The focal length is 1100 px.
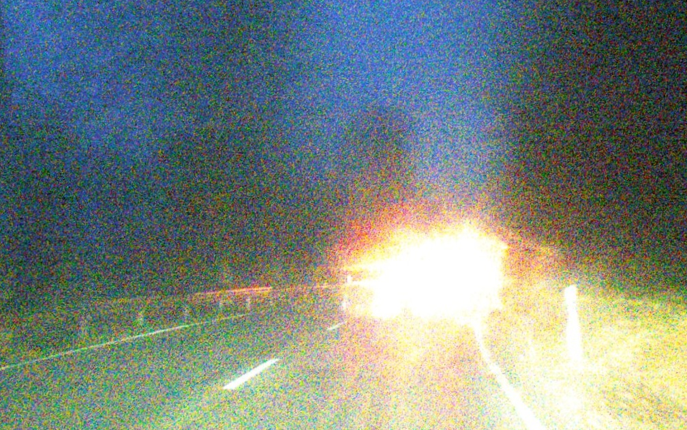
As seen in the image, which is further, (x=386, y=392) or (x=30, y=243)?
(x=30, y=243)

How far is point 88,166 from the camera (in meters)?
29.4

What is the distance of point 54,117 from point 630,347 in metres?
18.7

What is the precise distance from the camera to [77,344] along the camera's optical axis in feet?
70.4

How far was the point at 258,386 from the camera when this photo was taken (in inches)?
550

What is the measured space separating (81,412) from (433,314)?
2019 centimetres

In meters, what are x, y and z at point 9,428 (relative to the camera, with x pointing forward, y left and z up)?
(10.07, 3.01, -1.85)

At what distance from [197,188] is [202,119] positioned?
280cm

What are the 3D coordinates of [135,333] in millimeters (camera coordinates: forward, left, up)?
(24027, 4471, -2437)

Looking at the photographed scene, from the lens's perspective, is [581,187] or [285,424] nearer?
[285,424]

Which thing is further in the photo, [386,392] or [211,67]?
[211,67]

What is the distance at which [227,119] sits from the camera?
154 ft

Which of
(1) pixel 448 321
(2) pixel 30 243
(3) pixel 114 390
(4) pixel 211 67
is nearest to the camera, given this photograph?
(3) pixel 114 390

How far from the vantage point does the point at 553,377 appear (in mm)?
13336

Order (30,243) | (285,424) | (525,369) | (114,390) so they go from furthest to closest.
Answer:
1. (30,243)
2. (525,369)
3. (114,390)
4. (285,424)

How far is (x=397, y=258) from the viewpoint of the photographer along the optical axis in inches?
1232

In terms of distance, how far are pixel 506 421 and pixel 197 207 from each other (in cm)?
3671

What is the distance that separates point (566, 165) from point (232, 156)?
47.4 ft

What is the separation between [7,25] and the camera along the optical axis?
1000 inches

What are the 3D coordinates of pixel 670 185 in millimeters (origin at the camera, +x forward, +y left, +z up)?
(27638, -8318, 717)

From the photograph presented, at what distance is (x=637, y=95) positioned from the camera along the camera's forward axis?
1159 inches

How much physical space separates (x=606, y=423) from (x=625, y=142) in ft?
86.5

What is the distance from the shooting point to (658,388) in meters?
11.5
